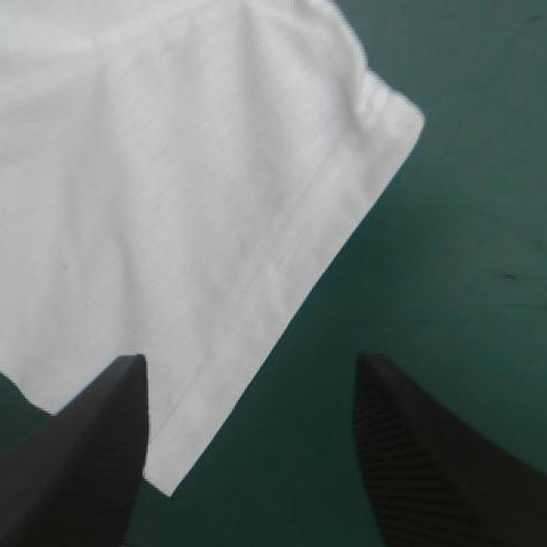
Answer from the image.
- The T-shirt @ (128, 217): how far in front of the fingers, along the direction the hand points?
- 103 millimeters
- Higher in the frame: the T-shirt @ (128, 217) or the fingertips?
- The T-shirt @ (128, 217)
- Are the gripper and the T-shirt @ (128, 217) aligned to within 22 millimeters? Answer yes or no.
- No
